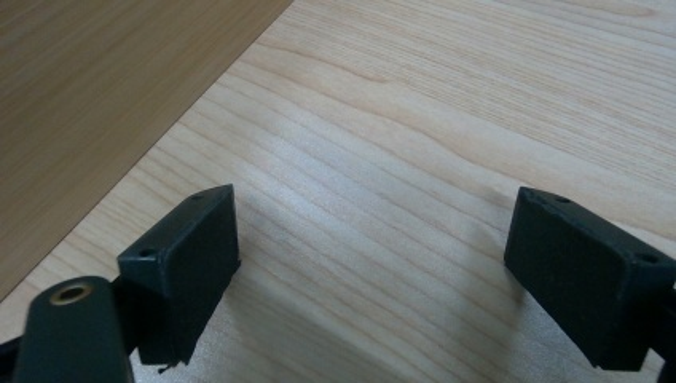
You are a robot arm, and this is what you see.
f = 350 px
Operator: Which is nearer to the camera, would you say: the spot at pixel [64, 161] or the spot at pixel [420, 125]?
Robot: the spot at pixel [64, 161]
Operator: Which is farther from the spot the photo was taken from, the spot at pixel [444, 158] or the spot at pixel [523, 351]?
Robot: the spot at pixel [444, 158]
Operator: How far away does the spot at pixel [383, 86] sit from the point where this was shot?
Robot: approx. 0.133 metres
Operator: Range to the spot at pixel [329, 174]?
Robot: approx. 0.115 metres
Operator: Estimate depth: the spot at pixel [410, 82].
Robot: approx. 0.134 metres
Operator: distance from the spot at pixel [329, 174] to the spot at pixel [64, 161]?
Robot: approx. 0.078 metres
